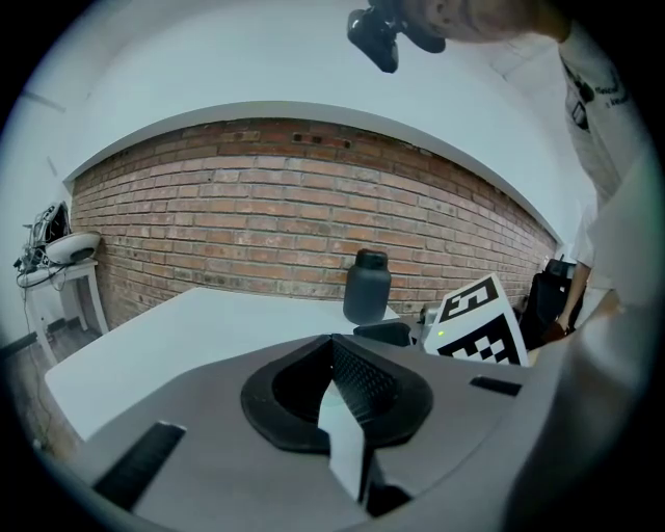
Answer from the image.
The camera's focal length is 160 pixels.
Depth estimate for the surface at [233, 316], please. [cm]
39.7 cm
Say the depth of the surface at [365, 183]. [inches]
21.9 in
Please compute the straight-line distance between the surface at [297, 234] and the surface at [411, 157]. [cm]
58.3 cm
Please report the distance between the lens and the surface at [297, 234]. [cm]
56.1 cm
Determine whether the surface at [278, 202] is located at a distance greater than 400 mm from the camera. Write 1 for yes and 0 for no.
1
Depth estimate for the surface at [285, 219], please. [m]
0.545 m
